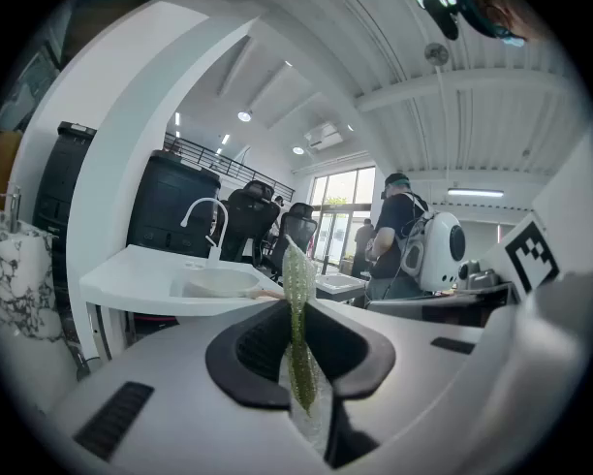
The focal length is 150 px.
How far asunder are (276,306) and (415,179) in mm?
3583

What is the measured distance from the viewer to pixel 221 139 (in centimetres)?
454.2

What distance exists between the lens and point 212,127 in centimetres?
413.2

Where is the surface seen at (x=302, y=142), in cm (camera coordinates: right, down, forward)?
(27.2, -415.1, 569.6)

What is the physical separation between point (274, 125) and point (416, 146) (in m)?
5.18

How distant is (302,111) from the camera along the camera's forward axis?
3.98 metres

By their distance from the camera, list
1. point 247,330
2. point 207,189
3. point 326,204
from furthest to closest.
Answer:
point 326,204, point 207,189, point 247,330

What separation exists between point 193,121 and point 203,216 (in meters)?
5.72

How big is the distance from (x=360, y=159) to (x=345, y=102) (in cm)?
432.0

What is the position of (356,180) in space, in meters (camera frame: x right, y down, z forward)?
(2.426, -2.301, 5.437)

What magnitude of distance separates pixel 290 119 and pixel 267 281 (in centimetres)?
590.0

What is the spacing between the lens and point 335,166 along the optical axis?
584.6 cm

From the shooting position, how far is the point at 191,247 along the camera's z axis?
81.0cm

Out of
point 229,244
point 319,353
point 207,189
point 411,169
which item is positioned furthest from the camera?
point 411,169

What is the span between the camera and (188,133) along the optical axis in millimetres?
3765

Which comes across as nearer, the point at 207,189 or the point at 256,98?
the point at 207,189

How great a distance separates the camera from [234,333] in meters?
0.06

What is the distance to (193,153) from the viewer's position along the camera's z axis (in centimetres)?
416.2

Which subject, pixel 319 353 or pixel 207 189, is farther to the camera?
pixel 207 189

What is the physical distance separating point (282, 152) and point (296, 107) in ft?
8.61

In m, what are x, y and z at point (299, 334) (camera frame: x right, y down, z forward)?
(0.002, 0.074, 0.099)

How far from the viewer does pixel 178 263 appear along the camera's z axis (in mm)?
593
